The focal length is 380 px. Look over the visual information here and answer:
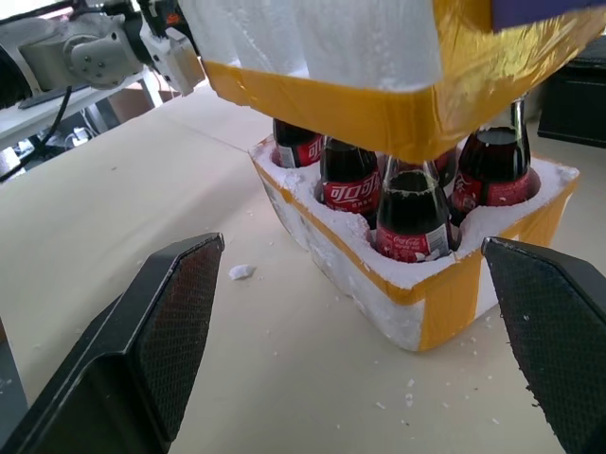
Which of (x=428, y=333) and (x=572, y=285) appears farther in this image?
(x=428, y=333)

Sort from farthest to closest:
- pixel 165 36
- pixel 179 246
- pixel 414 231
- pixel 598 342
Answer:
pixel 165 36 → pixel 414 231 → pixel 179 246 → pixel 598 342

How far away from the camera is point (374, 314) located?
0.950 ft

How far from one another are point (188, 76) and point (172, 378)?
33.0 centimetres

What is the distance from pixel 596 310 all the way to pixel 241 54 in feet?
0.76

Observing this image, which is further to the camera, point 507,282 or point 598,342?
point 507,282

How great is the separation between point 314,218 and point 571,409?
245 mm

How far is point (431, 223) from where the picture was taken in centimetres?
23.6

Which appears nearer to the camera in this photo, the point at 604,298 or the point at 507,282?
the point at 604,298

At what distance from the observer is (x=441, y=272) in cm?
23.2

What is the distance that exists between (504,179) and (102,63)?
1.234ft

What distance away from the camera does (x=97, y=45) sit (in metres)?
0.35

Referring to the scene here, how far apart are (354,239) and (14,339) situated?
40.6 cm

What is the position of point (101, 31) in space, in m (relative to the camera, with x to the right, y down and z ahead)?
(-0.194, -0.193, 0.362)

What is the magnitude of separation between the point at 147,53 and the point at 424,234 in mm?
307

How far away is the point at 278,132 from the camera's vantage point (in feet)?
1.18

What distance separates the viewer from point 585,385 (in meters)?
0.06

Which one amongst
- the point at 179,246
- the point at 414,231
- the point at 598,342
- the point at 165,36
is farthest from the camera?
the point at 165,36

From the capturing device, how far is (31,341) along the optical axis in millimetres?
405

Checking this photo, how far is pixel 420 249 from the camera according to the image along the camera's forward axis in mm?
242

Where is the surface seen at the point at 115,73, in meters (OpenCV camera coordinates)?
(-0.184, -0.155, 0.370)

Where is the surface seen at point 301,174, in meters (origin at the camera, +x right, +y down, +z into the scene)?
(0.003, -0.050, 0.353)

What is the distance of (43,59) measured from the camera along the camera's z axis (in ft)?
1.17
